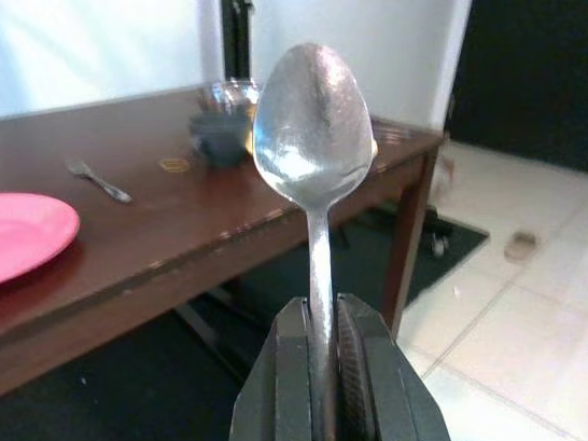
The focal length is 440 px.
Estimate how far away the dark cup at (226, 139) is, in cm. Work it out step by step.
Physical size: about 7.5 cm
Opposite edges: (192, 139), (245, 139)
Size in pixels = 245 - 192 = 53 px
Depth = focal length * physical size / size in pixels = 440 * 7.5 / 53 = 62.3 cm
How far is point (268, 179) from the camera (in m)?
0.138
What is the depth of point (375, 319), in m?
0.088
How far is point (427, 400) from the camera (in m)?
0.074
